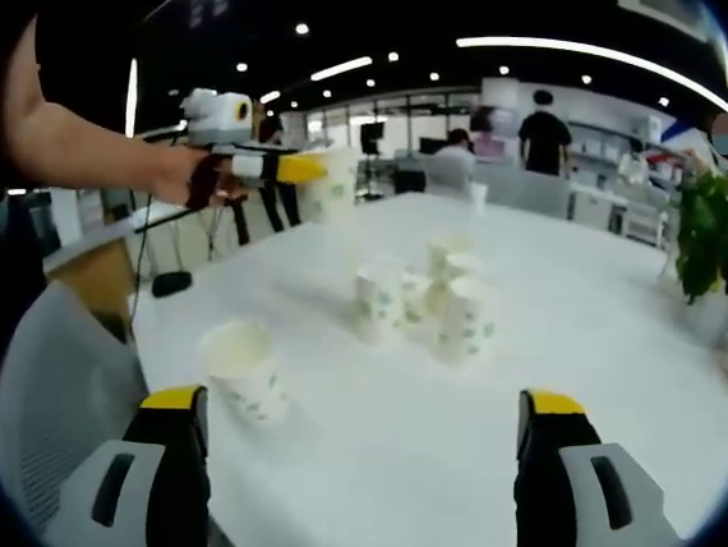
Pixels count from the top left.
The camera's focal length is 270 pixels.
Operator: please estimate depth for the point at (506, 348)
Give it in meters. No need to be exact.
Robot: 0.29 meters
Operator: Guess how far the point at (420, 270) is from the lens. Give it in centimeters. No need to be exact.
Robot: 50 centimeters
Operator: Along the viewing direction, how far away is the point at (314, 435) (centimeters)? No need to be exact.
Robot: 21 centimeters
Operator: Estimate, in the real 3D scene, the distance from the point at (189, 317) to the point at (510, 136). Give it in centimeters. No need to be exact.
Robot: 340 centimeters
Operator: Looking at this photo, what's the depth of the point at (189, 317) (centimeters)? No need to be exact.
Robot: 37 centimeters
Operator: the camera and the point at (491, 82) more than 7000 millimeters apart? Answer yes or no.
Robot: No
